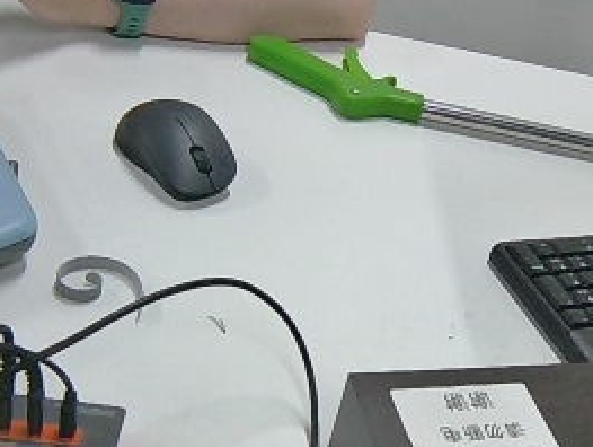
measured depth of point (32,439): 20.6 in
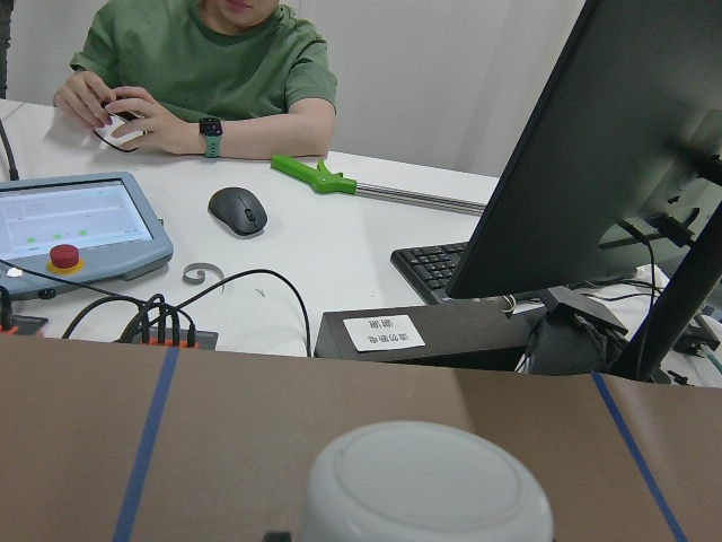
measured depth of point (511,218): 18.5 in
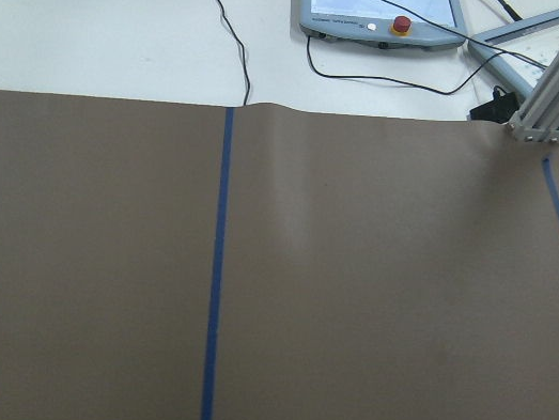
measured depth of point (20,380): 17.2 in
